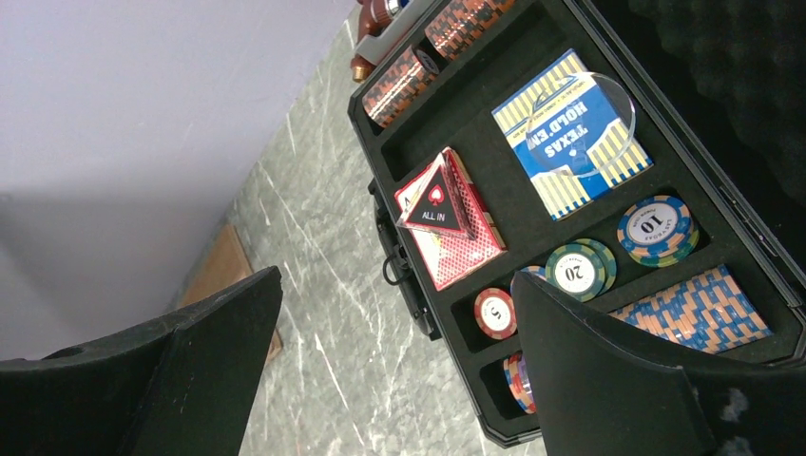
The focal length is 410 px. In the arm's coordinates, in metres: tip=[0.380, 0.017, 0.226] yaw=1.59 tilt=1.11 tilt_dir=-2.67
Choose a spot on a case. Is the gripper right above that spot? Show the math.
Case: at (689, 142)
Spot straight below the gripper: (572, 265)
Error right in the image ≈ 0.072 m
Error up in the image ≈ 0.068 m
Image right, in the arm's axes = (cos(yaw), sin(yaw)) = (cos(1.59), sin(1.59)) = (-0.019, 1.000)
Image up, in the arm's axes = (-sin(yaw), cos(yaw)) = (-1.000, -0.019)
Move = error right × image right + error up × image up = 0.072 × (-0.019, 1.000) + 0.068 × (-1.000, -0.019) = (-0.069, 0.071) m
New position = tip + move = (0.380, 0.017) + (-0.069, 0.071) = (0.311, 0.088) m
Distance to move = √((-0.069)² + 0.071²) = 0.099 m
Lined up (within 0.02 m)? 0.099 ≥ 0.02, so no
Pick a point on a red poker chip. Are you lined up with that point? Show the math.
Red poker chip: at (493, 308)
Spot straight below the gripper: (572, 265)
Error right in the image ≈ -0.062 m
Error up in the image ≈ -0.034 m
Image right, in the arm's axes = (cos(yaw), sin(yaw)) = (cos(1.59), sin(1.59)) = (-0.019, 1.000)
Image up, in the arm's axes = (-sin(yaw), cos(yaw)) = (-1.000, -0.019)
Move = error right × image right + error up × image up = -0.062 × (-0.019, 1.000) + (-0.034) × (-1.000, -0.019) = (0.035, -0.061) m
New position = tip + move = (0.380, 0.017) + (0.035, -0.061) = (0.415, -0.044) m
Distance to move = √(0.035² + (-0.061)²) = 0.070 m
Lined up (within 0.02 m)? 0.070 ≥ 0.02, so no
